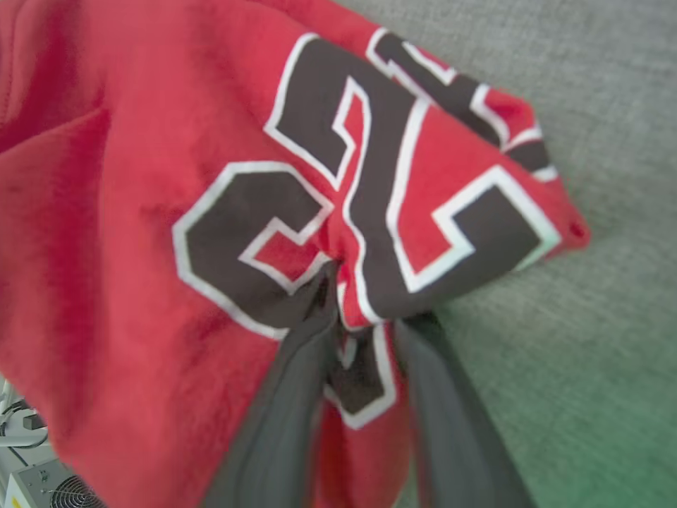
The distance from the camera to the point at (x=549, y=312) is 7 cm.
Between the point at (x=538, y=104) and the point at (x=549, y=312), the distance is 5 cm.
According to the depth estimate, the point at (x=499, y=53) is 8 cm from the camera.
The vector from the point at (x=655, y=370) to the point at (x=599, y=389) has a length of 1 cm.
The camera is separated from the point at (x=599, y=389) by 7 cm.
